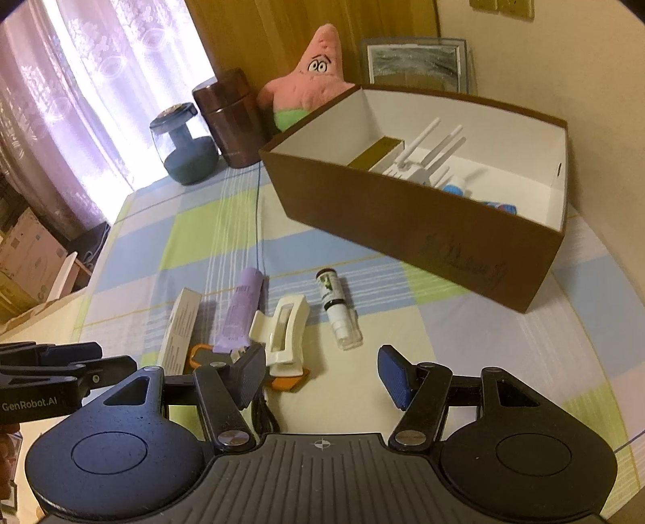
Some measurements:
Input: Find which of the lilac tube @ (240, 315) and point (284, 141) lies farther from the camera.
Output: Point (284, 141).
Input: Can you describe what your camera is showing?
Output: My black gripper is in front of a table with a checked cloth, holding a purple tube, a white clip, a small bottle and a large open brown box, with a plush toy and containers behind them by a curtained window.
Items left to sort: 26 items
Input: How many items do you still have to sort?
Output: 26 items
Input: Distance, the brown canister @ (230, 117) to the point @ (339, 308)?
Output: 0.42 metres.
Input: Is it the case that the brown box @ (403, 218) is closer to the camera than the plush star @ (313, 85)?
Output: Yes.
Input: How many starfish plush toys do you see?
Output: There is one starfish plush toy.
